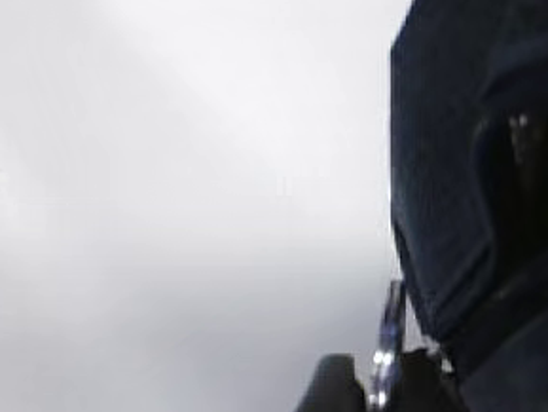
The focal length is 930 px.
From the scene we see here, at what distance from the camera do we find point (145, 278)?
0.274 metres

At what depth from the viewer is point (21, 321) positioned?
10.82 inches

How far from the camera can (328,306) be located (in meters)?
0.262

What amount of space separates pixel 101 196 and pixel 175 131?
0.030 m

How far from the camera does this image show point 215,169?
0.285 m

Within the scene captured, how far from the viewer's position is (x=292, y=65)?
0.295 meters

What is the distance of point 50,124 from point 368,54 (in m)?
0.101

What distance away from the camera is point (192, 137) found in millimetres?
290

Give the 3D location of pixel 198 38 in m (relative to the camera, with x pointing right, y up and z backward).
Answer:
(-0.024, 0.053, -0.304)

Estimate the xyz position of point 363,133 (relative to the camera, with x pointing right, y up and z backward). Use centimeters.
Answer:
(2.7, 2.2, -28.2)

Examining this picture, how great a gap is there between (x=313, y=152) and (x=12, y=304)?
0.097 meters

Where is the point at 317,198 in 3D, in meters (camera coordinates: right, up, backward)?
(0.013, 0.002, -0.276)

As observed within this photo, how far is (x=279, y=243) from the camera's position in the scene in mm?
272

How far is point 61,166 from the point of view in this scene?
293 mm

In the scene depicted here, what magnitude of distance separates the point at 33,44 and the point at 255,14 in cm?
7.2

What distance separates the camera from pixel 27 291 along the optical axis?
10.95 inches

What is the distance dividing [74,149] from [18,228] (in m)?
0.029

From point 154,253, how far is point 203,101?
51mm
